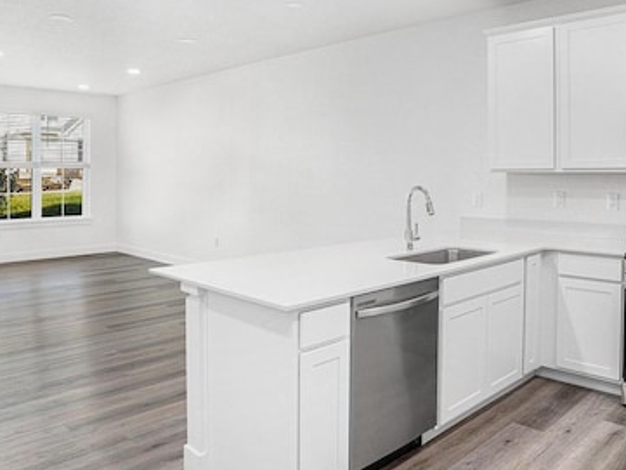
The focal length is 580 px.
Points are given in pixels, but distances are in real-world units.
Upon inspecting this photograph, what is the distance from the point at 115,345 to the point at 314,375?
2971 mm

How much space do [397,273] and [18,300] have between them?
204 inches

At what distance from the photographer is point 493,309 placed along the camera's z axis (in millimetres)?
3331

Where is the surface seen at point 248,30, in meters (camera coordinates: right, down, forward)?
(-0.57, -1.86, 5.27)

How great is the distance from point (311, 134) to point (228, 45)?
1.22 metres

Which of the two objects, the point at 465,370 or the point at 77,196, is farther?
the point at 77,196

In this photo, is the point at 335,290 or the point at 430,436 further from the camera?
the point at 430,436

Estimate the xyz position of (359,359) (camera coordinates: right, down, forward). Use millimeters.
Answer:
(205, 525, 2500)

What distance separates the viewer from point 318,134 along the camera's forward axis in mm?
5939

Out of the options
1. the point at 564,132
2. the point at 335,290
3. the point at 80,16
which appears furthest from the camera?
the point at 80,16

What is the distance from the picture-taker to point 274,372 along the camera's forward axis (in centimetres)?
231

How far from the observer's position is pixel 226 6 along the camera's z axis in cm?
451

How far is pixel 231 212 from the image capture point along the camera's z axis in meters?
7.34

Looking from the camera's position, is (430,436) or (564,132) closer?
(430,436)

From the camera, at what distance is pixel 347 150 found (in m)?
5.60

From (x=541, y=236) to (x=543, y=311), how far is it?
23.7 inches

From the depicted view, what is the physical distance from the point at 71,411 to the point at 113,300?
2954 millimetres

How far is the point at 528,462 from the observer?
9.07ft

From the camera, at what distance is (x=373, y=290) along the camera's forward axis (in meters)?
2.49

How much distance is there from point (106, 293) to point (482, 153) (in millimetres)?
4479

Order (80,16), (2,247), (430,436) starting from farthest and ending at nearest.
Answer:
(2,247) > (80,16) > (430,436)

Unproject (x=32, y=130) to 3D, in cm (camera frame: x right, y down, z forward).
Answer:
(-424, -161, 925)

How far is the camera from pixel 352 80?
217 inches
